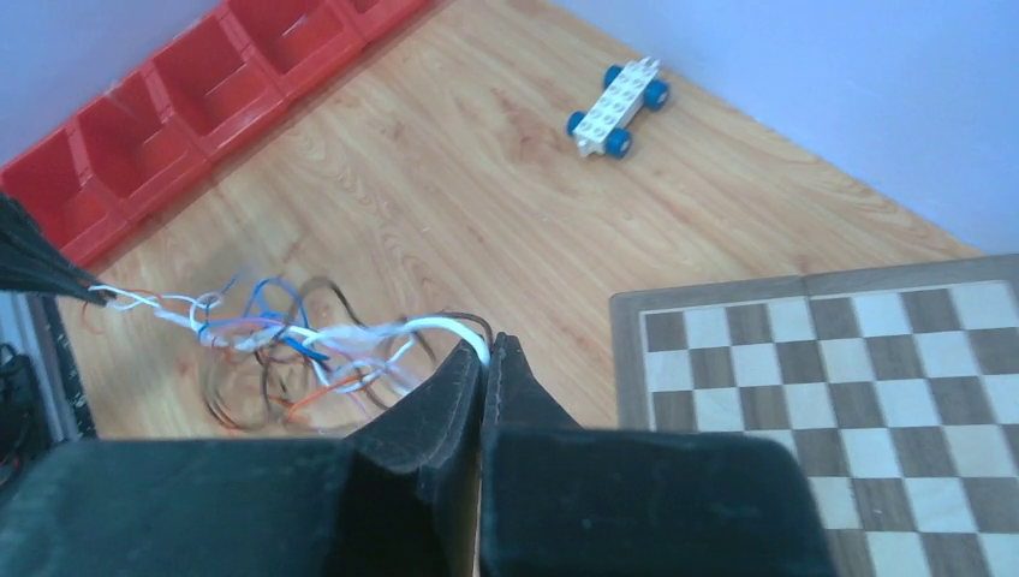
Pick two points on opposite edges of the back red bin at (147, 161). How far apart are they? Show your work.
Real span ≈ 12.8 cm
Edge pixels: (95, 178), (178, 118)
Span in pixels = √((178 - 95)² + (178 - 118)²) = 102 px
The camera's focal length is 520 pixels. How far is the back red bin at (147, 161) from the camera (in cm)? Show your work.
Depth = focal length × real span / span in pixels = 520 × 12.8 / 102 = 65.3 cm
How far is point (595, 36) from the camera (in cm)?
57.0
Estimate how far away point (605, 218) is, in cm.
48.0
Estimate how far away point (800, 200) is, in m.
0.433
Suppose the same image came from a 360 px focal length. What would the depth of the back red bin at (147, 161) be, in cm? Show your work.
Depth = focal length × real span / span in pixels = 360 × 12.8 / 102 = 45.2 cm
